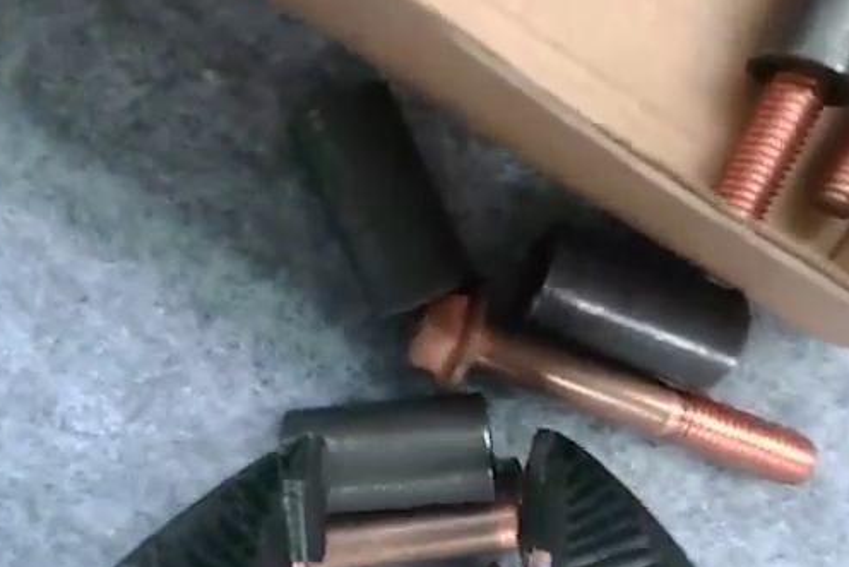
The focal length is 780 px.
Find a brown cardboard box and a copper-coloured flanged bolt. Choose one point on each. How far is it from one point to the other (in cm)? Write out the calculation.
Brown cardboard box: at (586, 33), depth ≈ 13.1 cm
Copper-coloured flanged bolt: at (452, 341), depth ≈ 12.6 cm
Offset in the image plane ≈ 5.6 cm
Depth offset = 13.1 - 12.6 = 0.5 cm
Straight-line distance = sqrt(offset in the image plane^2 + depth offset^2) = sqrt(5.6^2 + 0.5^2) = 5.6 cm
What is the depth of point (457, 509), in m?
0.13
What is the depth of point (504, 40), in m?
0.13
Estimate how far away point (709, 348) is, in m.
0.12
